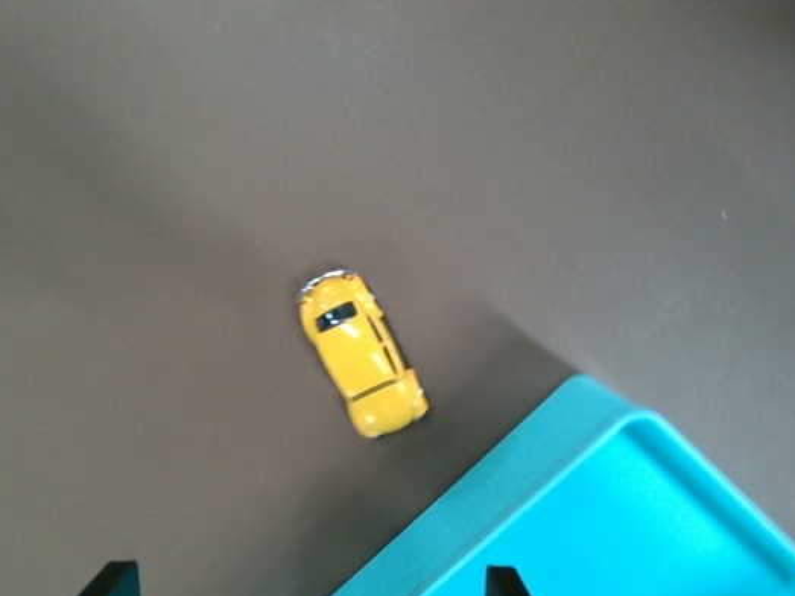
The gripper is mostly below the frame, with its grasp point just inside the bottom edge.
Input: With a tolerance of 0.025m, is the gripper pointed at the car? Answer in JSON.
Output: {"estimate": false}
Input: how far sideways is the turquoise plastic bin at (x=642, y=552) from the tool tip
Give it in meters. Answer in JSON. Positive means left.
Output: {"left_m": -0.213}
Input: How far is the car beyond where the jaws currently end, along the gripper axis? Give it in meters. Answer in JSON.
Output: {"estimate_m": 0.187}
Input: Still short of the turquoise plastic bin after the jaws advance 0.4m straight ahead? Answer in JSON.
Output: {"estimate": false}
